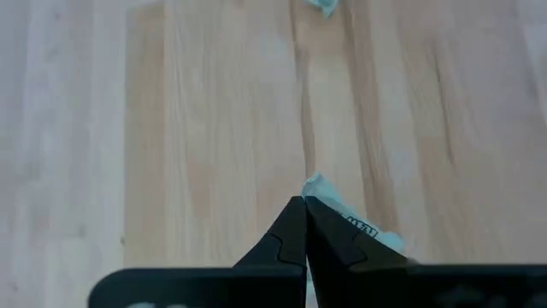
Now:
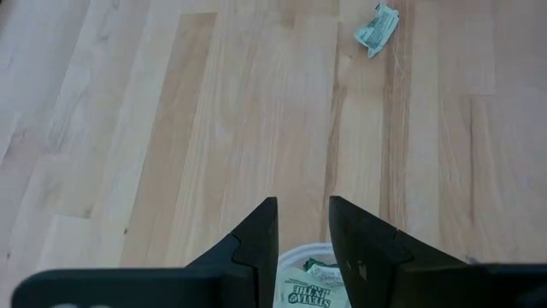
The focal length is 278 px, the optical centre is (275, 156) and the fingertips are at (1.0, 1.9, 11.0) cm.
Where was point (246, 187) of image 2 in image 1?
[229, 177]
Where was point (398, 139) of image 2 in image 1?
[368, 95]
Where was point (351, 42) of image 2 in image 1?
[304, 6]
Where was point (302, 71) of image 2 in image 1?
[261, 47]
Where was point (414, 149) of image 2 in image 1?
[386, 102]
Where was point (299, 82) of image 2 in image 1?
[261, 59]
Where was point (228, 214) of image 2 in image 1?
[217, 208]
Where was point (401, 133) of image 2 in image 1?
[369, 88]
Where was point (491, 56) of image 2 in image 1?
out of view
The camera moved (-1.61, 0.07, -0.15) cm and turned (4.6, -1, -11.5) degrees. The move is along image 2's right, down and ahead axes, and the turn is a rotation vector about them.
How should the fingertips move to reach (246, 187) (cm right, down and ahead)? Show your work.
Same point in image 1: (229, 177)
Lens distortion: small
Without the rotation = (229, 177) rotated by (-4.6, 1, 11.5) degrees = (228, 190)
Disparity in x = 228 - 246 = -18 px
Pixels from centre = 228 - 275 = -47 px
Depth = (focal length * move right - pixels from centre * move ahead) / disparity = (278 * (-1.61) - (-47) * (-0.15)) / (-18) = (-447.58 - 7.05) / (-18) = -454.63 / (-18) = 25.3 cm
Right of the camera = (x - centre x) * depth / focal length = (246 - 275) * 25.3 / 278 = -2.6 cm
Down from the camera = (y - centre y) * depth / focal length = (187 - 156) * 25.3 / 278 = 2.8 cm
Offset = (right, down, depth) - fingertips = (-2.6, 2.8, 25.3) - (1.0, 1.9, 11.0) = (-3.6, 0.9, 14.3) cm
Between the fingers? no
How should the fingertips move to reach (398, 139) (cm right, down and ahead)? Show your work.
Same point in image 1: (368, 95)
Lens distortion: small
Without the rotation = (368, 95) rotated by (-4.6, 1, 11.5) degrees = (380, 138)
Disparity in x = 380 - 398 = -18 px
Pixels from centre = 380 - 275 = 105 px
Depth = (focal length * move right - pixels from centre * move ahead) / disparity = (278 * (-1.61) - 105 * (-0.15)) / (-18) = (-447.58 - (-15.75)) / (-18) = -431.83 / (-18) = 24.0 cm
Right of the camera ~ 10.7 cm
Down from the camera ~ -1.6 cm
Offset = (right, down, depth) - fingertips = (10.7, -1.6, 24.0) - (1.0, 1.9, 11.0) = (9.7, -3.5, 13.0) cm
Between the fingers? no
